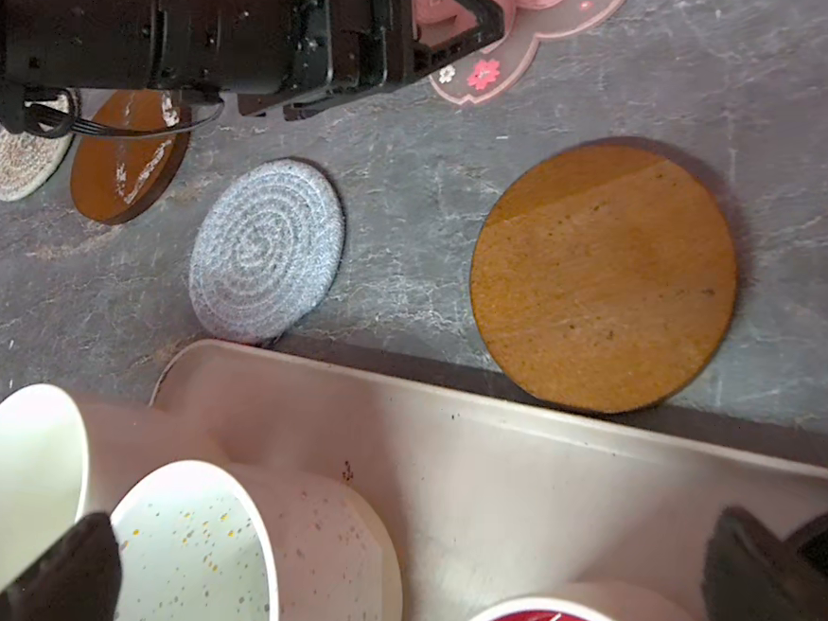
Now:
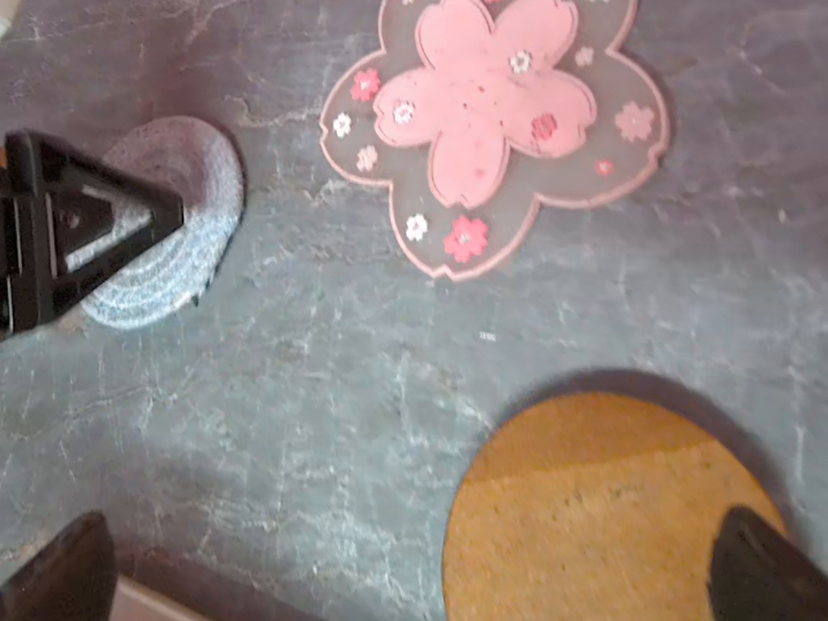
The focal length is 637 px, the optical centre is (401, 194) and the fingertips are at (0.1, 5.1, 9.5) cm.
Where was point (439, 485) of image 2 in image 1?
[468, 243]
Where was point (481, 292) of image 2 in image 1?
[496, 110]
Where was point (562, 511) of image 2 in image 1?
[556, 228]
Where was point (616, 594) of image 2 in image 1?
[596, 273]
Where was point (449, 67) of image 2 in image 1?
out of view
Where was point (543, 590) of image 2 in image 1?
[543, 282]
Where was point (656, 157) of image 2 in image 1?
out of view
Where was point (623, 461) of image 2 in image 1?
[599, 187]
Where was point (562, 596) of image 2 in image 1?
[557, 283]
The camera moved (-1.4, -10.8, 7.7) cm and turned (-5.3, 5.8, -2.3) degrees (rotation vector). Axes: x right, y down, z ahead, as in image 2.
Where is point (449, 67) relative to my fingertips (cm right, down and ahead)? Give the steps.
Same point in image 1: out of view, so can't triangulate
Depth ~ 29.5 cm
Right of the camera ~ 2.2 cm
Down from the camera ~ -5.5 cm
From the fingertips = (right, down, depth) - fingertips = (2.2, -5.5, 29.5) - (0.1, 5.1, 9.5) = (2.1, -10.6, 20.0) cm
Is that point where the fingertips would close? no
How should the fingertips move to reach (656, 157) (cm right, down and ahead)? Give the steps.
Same point in image 1: out of view, so can't triangulate
Depth ~ 24.5 cm
Right of the camera = (x - centre x) * depth / focal length = (656 - 401) * 24.5 / 637 = 9.8 cm
Down from the camera = (y - centre y) * depth / focal length = (157 - 194) * 24.5 / 637 = -1.4 cm
From the fingertips = (right, down, depth) - fingertips = (9.8, -1.4, 24.5) - (0.1, 5.1, 9.5) = (9.7, -6.5, 15.0) cm
Is that point where the fingertips would close? no
